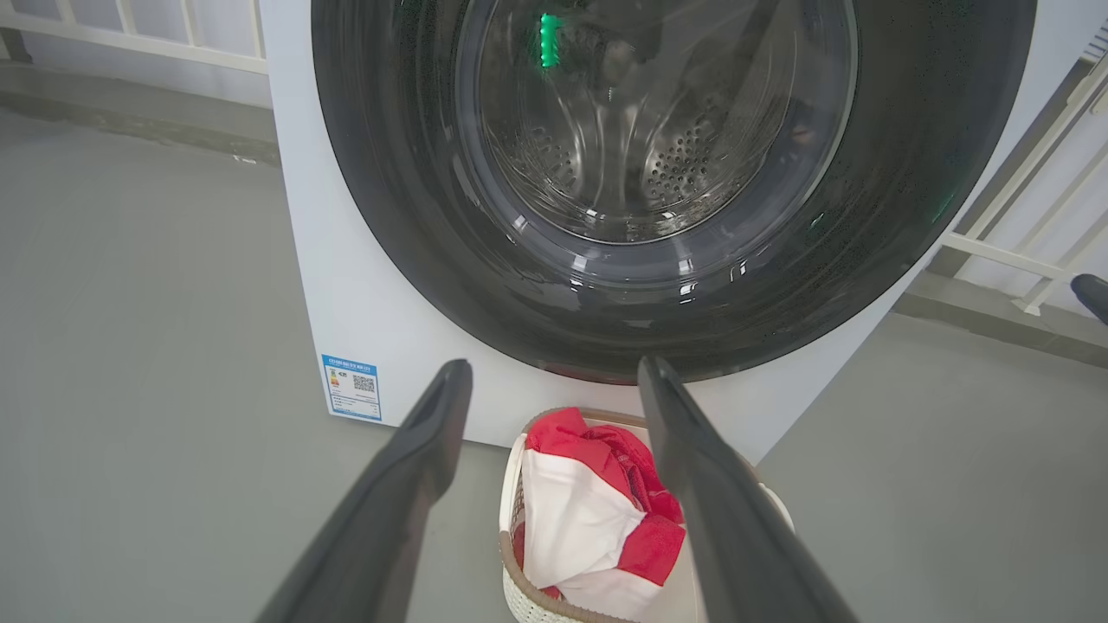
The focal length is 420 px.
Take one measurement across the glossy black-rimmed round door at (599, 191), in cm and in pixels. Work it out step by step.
True size ≈ 47.4 cm
Edges: (351, 191), (968, 191)
Apparent size = 968 − 351 = 617 px
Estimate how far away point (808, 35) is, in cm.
29.5
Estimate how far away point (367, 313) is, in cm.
46.8
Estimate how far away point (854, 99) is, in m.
0.30
